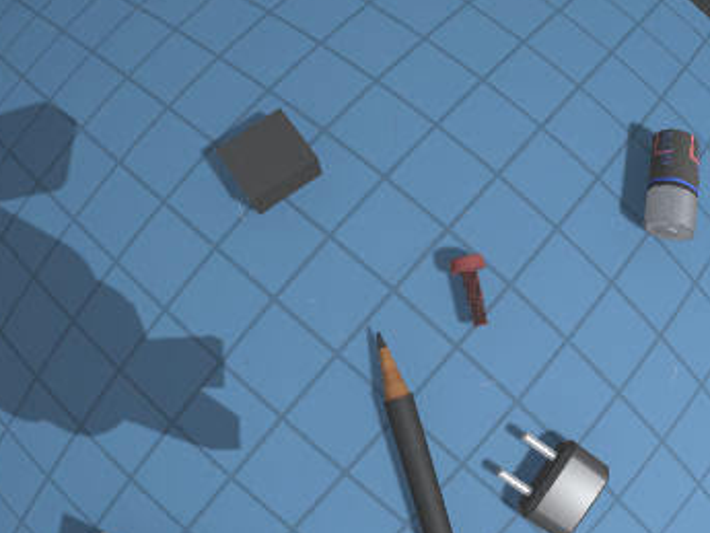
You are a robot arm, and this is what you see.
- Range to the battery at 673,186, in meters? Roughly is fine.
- 0.19 meters
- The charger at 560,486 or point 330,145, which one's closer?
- The charger at 560,486
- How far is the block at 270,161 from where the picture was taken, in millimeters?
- 205 millimeters
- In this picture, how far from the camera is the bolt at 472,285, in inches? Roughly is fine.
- 8 inches
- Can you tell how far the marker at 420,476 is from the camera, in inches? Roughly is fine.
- 7 inches
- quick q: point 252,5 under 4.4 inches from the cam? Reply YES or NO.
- NO
